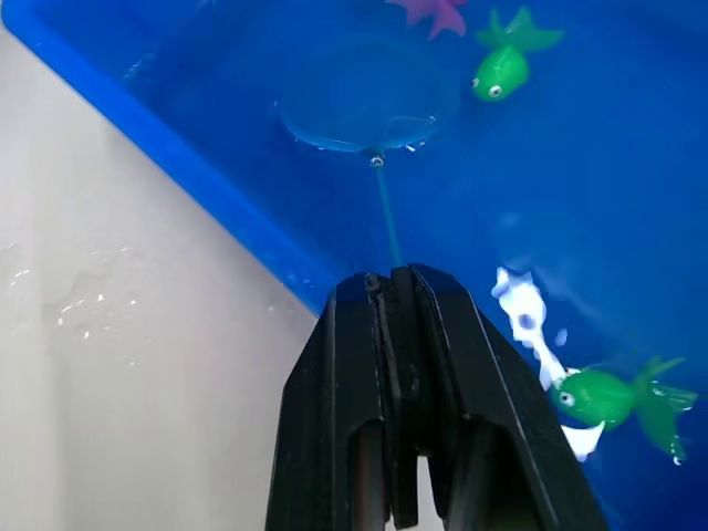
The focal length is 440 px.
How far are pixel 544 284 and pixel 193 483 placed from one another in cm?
15.0

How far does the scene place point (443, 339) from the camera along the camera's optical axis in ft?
0.211

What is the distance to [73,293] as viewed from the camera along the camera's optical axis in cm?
19.4

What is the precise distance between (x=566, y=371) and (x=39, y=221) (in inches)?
9.22

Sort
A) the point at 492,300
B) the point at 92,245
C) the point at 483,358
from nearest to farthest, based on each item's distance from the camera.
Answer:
the point at 483,358 < the point at 492,300 < the point at 92,245

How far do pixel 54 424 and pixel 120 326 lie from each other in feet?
0.152

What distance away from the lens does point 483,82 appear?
0.521 feet

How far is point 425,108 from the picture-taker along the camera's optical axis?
0.161 meters

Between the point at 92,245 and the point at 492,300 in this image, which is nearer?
the point at 492,300

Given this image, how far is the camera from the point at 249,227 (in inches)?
4.41

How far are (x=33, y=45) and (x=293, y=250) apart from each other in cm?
11.5

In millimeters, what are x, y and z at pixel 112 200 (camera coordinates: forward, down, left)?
(201, -29, 113)

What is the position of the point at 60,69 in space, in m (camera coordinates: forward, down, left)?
(0.136, -0.062, 0.094)

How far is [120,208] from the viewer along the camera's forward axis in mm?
200

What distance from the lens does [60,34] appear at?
0.472 ft

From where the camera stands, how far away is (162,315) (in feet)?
0.608

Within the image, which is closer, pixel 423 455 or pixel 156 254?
pixel 423 455

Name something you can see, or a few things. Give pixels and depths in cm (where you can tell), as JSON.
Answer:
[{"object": "green fish", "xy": [613, 402], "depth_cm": 12.8}, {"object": "net", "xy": [371, 105]}]
